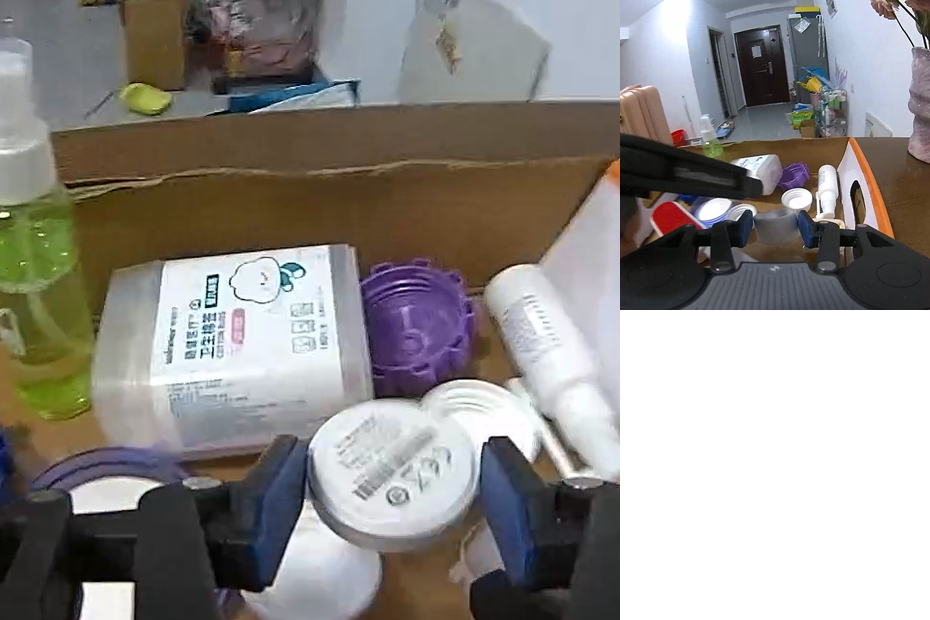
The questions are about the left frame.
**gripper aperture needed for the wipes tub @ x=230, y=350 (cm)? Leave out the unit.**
8

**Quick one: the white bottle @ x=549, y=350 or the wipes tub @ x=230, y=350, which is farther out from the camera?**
white bottle

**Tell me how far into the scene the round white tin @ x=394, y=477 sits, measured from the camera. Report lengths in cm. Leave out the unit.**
13

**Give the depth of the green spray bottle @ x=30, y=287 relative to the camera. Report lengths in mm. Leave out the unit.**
190

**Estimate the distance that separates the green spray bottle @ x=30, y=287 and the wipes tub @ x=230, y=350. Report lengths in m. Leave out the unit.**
0.06

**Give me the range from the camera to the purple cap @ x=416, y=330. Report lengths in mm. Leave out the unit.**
257

